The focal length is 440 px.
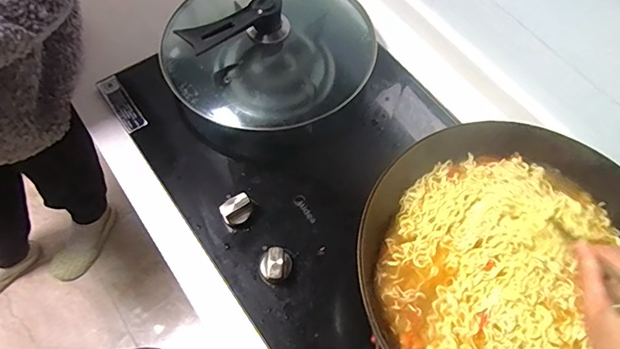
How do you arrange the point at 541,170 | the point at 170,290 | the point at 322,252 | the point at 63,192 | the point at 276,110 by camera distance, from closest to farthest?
the point at 541,170
the point at 322,252
the point at 276,110
the point at 63,192
the point at 170,290

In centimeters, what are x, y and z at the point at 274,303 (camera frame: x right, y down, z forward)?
(-4.4, 16.0, 54.6)

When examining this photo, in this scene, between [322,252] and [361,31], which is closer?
[322,252]

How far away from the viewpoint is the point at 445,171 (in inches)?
20.27

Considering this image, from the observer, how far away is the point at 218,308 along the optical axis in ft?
4.207

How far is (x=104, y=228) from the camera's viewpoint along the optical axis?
127.9 centimetres

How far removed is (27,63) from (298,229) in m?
0.443

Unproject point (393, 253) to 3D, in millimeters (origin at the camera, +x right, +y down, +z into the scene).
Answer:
(90, 86, 476)

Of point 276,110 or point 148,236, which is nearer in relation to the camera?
point 276,110

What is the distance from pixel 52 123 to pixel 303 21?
1.349ft

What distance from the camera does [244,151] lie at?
25.79 inches

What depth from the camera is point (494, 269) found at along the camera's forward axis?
0.459m

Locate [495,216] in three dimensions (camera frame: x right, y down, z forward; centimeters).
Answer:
(20.0, 4.6, 47.4)

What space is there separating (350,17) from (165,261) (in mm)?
904

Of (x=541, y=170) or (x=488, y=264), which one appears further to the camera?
(x=541, y=170)

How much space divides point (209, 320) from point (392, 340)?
938mm

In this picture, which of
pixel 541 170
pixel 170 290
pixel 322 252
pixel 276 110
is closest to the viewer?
pixel 541 170

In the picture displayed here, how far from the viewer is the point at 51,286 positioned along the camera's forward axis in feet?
4.108

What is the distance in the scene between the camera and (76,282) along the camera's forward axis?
1261mm

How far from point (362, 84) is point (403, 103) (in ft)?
0.281

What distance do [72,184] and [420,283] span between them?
864 mm

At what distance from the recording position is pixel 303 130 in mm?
661

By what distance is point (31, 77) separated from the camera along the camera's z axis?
2.026 feet
